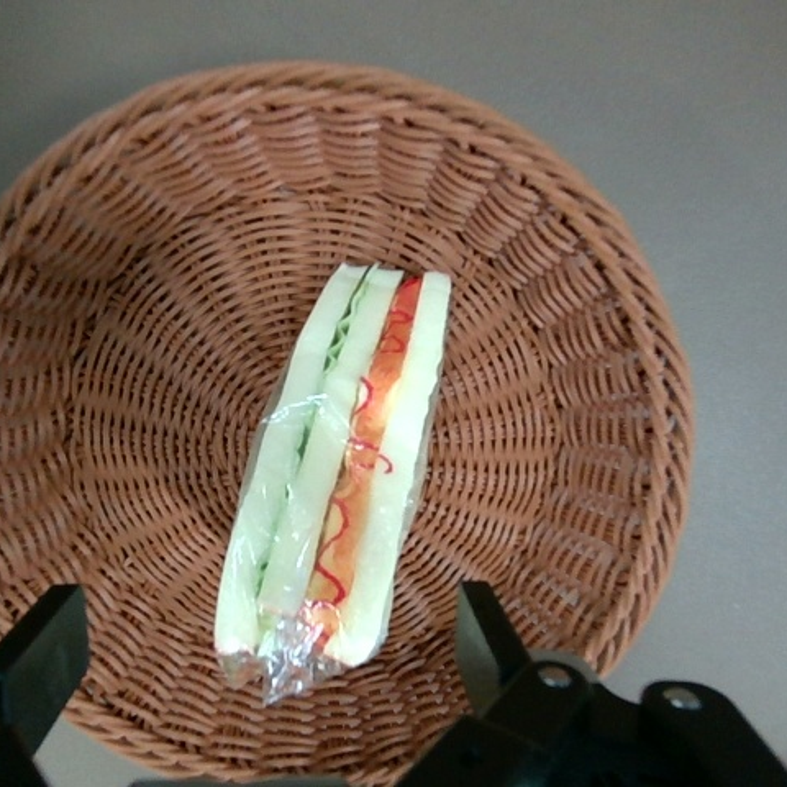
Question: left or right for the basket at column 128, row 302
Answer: That's left.

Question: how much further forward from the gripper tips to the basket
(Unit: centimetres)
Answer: That'd be 12.3 cm.

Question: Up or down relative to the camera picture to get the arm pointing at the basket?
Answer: Needs to go up.

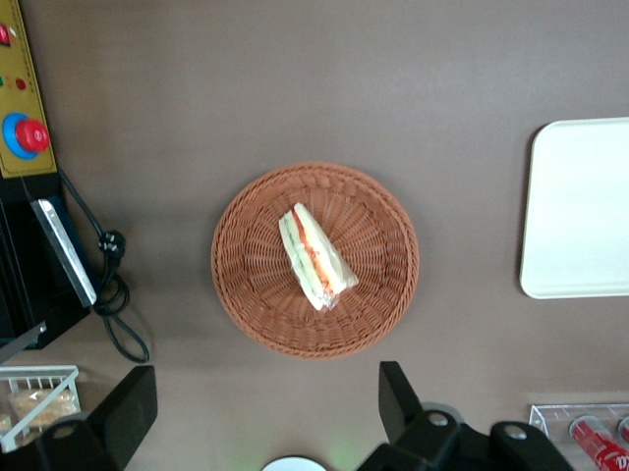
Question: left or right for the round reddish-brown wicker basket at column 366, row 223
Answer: That's right.

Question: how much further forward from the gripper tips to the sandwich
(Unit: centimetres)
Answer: That'd be 31.3 cm.

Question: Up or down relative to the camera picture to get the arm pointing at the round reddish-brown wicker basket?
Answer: Needs to go up.

